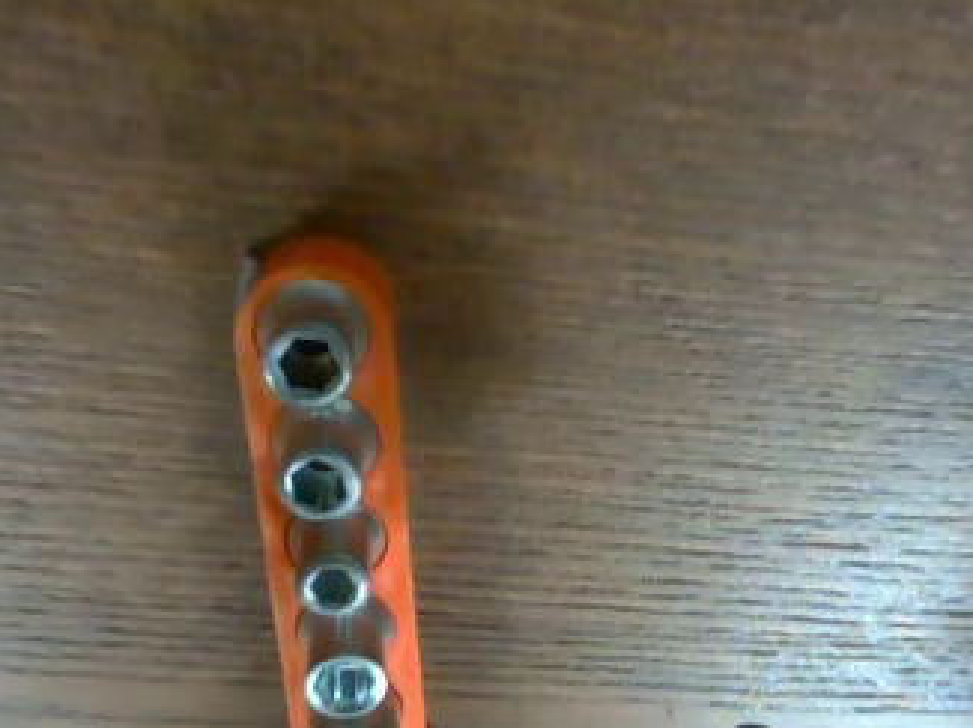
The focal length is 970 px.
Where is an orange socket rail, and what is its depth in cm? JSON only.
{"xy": [314, 332], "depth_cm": 9.4}
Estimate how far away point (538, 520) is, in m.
0.12
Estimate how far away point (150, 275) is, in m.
0.11
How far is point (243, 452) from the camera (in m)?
0.12
